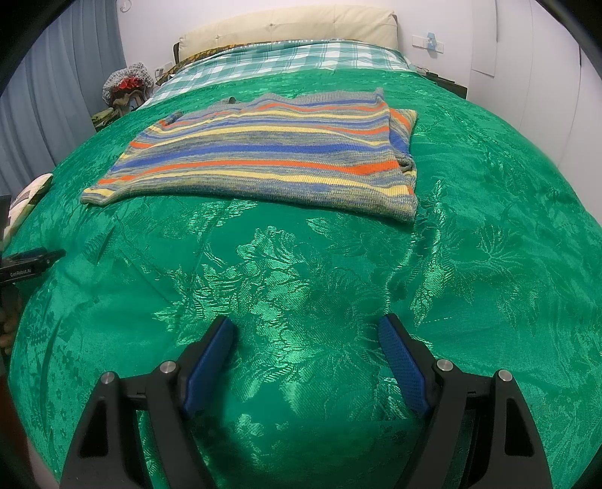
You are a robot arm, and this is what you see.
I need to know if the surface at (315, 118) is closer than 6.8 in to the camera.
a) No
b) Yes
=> a
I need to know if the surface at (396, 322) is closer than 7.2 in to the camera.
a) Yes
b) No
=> a
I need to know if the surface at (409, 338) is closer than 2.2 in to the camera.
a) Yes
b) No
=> b
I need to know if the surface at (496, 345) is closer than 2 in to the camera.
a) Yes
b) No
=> b
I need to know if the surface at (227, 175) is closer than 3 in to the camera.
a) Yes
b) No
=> b
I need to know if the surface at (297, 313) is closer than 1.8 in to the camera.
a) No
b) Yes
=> a
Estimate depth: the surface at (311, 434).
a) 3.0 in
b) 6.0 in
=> a
